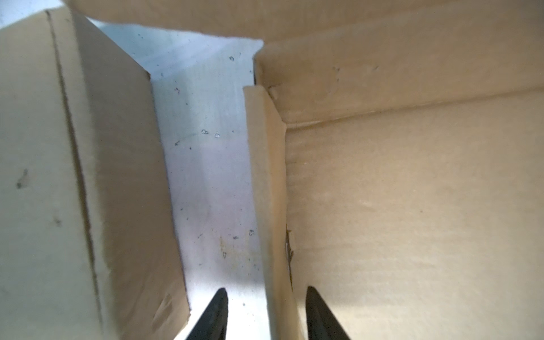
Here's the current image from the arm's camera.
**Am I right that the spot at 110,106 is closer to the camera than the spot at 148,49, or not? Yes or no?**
yes

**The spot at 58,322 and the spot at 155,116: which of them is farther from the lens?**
the spot at 155,116

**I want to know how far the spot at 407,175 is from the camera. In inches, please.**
4.3 in

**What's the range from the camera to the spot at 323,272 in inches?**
4.6 in

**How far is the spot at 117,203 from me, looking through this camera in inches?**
3.5 in

